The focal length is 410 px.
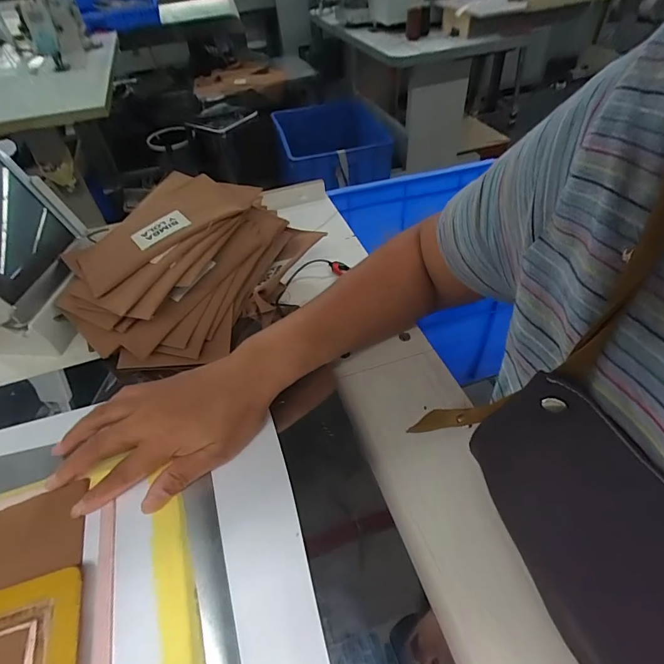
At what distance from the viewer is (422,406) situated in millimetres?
379

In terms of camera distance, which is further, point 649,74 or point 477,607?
point 477,607

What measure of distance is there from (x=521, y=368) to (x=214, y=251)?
0.318 meters

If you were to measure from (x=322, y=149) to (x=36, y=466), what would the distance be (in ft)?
5.522

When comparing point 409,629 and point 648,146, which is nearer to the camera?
point 648,146

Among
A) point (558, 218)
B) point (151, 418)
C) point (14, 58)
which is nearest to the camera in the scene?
point (558, 218)

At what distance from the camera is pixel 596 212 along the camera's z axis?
0.679 ft

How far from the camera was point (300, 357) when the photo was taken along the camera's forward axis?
34.6 centimetres

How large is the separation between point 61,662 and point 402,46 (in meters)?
2.117

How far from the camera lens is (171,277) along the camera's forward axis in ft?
1.328

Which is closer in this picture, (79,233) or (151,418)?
(151,418)

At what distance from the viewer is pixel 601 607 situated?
0.754ft

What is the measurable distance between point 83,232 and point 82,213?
150.3cm

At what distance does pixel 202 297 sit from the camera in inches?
16.75

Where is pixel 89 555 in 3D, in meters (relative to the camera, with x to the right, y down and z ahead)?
(-0.172, 0.158, 0.292)

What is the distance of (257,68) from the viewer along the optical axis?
226.7 cm

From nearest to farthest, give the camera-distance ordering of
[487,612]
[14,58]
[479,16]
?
[487,612] < [479,16] < [14,58]

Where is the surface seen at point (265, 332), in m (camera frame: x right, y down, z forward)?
(-0.057, 0.000, 0.357)

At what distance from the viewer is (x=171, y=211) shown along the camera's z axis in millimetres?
463

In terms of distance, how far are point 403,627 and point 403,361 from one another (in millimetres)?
388

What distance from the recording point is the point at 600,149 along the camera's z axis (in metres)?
0.201

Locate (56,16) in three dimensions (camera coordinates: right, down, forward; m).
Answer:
(-1.181, -1.350, 1.770)

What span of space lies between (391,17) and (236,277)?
2.041 meters
